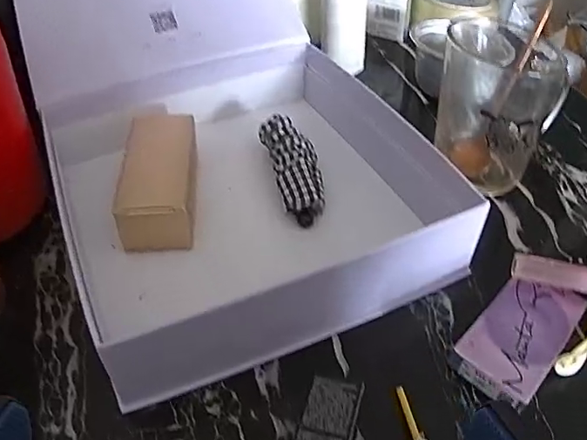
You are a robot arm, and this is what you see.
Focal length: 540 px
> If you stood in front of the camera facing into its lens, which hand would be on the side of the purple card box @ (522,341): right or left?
Left.
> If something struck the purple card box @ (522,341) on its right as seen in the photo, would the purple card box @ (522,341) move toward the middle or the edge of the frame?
The middle.
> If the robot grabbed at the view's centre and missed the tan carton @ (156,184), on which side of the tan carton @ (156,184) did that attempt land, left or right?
Right.
